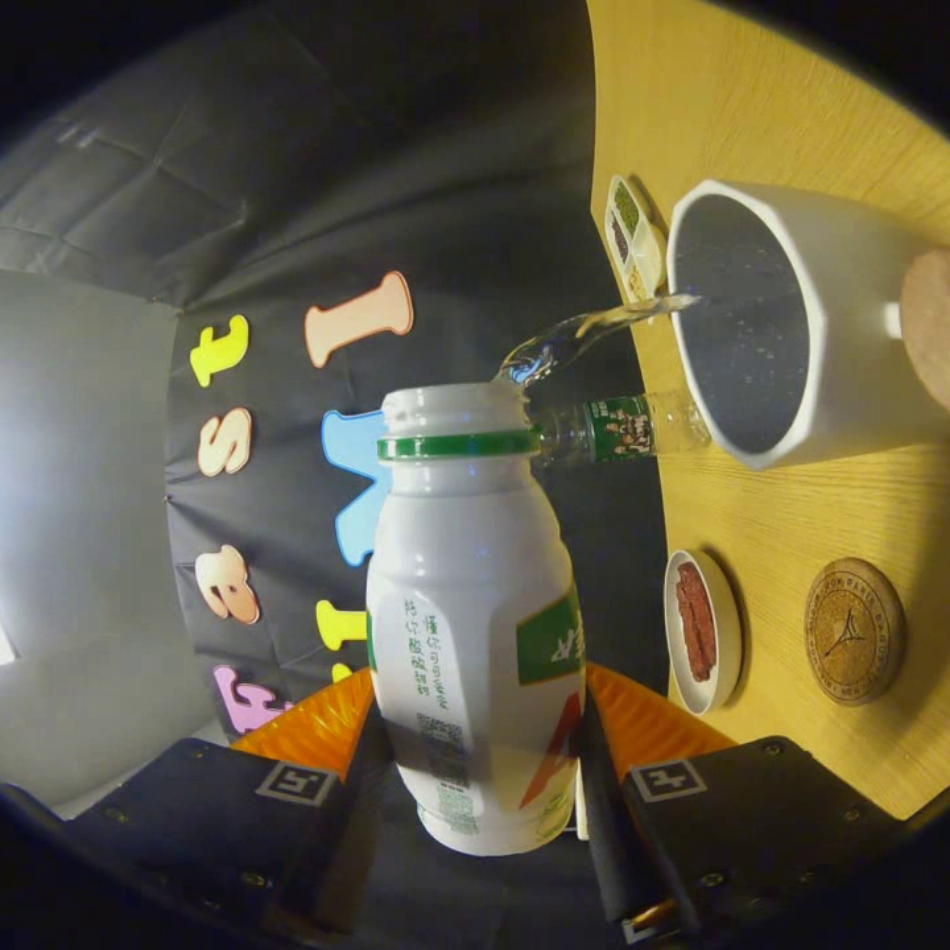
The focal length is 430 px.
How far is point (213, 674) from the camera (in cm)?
96.7
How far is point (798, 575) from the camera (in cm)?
22.5
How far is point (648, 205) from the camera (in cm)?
36.0
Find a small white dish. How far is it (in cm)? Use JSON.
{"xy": [727, 624], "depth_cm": 30.4}
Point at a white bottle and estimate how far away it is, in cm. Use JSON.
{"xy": [475, 631], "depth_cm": 8.2}
